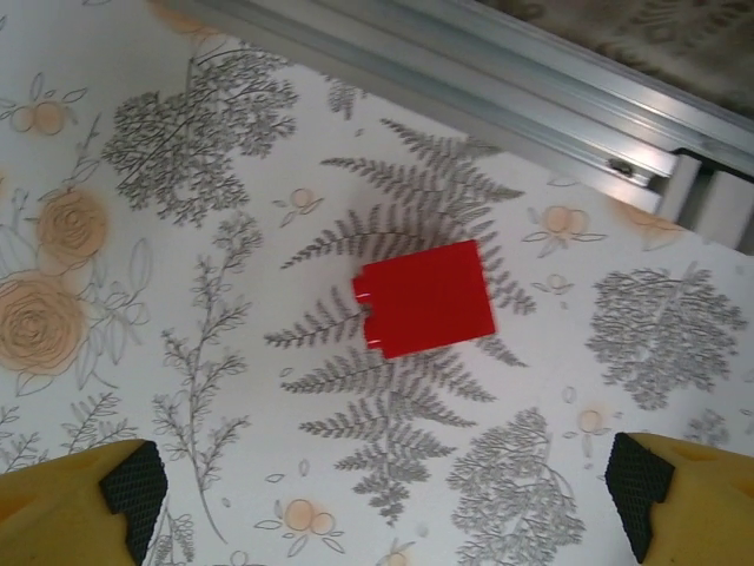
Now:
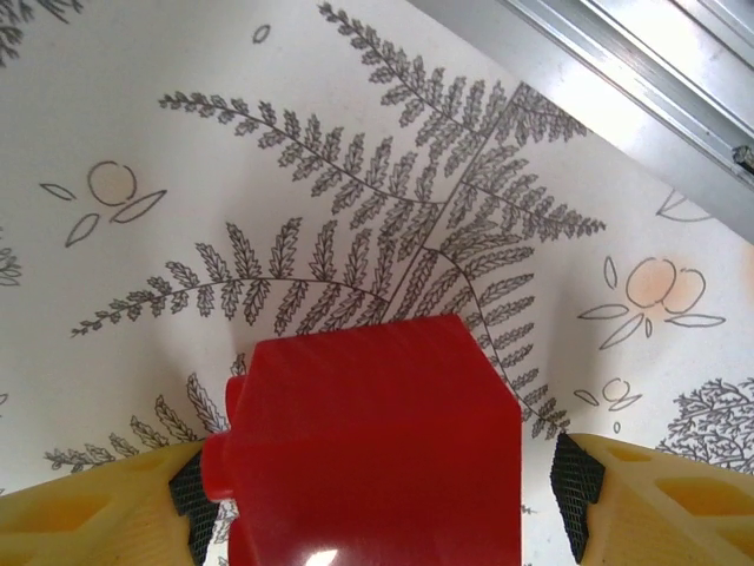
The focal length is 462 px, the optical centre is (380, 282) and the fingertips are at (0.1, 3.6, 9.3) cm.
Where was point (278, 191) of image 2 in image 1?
[369, 194]
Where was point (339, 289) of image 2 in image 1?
[400, 236]
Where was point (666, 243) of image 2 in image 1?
[557, 198]
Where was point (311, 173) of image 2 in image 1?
[383, 184]
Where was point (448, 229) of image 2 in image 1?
[447, 202]
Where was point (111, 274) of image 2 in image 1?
[299, 238]
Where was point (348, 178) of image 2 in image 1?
[399, 184]
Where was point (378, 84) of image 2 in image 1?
[407, 144]
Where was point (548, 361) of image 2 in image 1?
[513, 266]
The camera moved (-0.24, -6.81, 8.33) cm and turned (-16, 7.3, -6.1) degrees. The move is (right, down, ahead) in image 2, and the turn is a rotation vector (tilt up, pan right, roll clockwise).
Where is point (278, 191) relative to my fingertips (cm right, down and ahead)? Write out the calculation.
Same point in image 1: (369, 194)
Lens distortion: small
With the camera's turn undone = (369, 194) rotated by (16, -7.3, 6.1) degrees = (323, 43)
Parallax in y = 43 − 191 = -148 px
Pixels from centre = 43 − 282 = -239 px
Depth = (focal length × move down − pixels from centre × move ahead) ÷ parallax = (462 × (-6.81) − (-239) × 8.33) ÷ (-148) = (-3146.22 − (-1990.87)) ÷ (-148) = -1155.35 ÷ (-148) = 7.8 cm
Right of the camera = (x − centre x) × depth ÷ focal length = (278 − 380) × 7.8 ÷ 462 = -1.7 cm
Down from the camera = (y − centre y) × depth ÷ focal length = (191 − 282) × 7.8 ÷ 462 = -1.5 cm
Offset = (right, down, depth) − fingertips = (-1.7, -1.5, 7.8) − (0.1, 3.6, 9.3) = (-1.8, -5.1, -1.5) cm
If I closed now, would that point be between the fingertips? no
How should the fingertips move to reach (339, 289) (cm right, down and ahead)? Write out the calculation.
Same point in image 1: (400, 236)
Lens distortion: small
With the camera's turn undone = (400, 236) rotated by (16, -7.3, 6.1) degrees = (352, 97)
Parallax in y = 97 − 289 = -192 px
Pixels from centre = 97 − 282 = -185 px
Depth = (focal length × move down − pixels from centre × move ahead) ÷ parallax = (462 × (-6.81) − (-185) × 8.33) ÷ (-192) = (-3146.22 − (-1541.05)) ÷ (-192) = -1605.17 ÷ (-192) = 8.4 cm
Right of the camera = (x − centre x) × depth ÷ focal length = (339 − 380) × 8.4 ÷ 462 = -0.7 cm
Down from the camera = (y − centre y) × depth ÷ focal length = (289 − 282) × 8.4 ÷ 462 = 0.1 cm
Offset = (right, down, depth) − fingertips = (-0.7, 0.1, 8.4) − (0.1, 3.6, 9.3) = (-0.8, -3.5, -0.9) cm
If I closed now, would that point be between the fingertips? no
